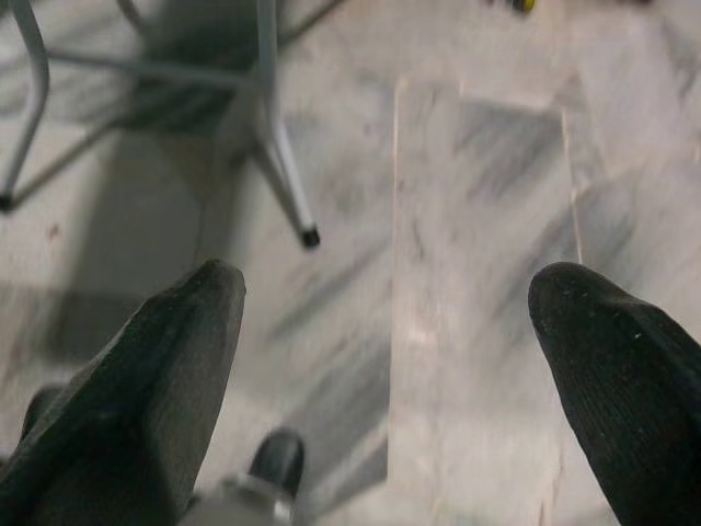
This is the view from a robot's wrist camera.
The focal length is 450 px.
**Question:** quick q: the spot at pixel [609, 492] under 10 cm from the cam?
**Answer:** yes

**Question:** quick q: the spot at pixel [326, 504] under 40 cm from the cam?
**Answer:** no

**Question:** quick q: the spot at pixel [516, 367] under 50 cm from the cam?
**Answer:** no

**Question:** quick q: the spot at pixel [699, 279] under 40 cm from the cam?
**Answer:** no

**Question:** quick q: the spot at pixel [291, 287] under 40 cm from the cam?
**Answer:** no

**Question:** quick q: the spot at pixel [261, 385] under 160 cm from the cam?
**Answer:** yes

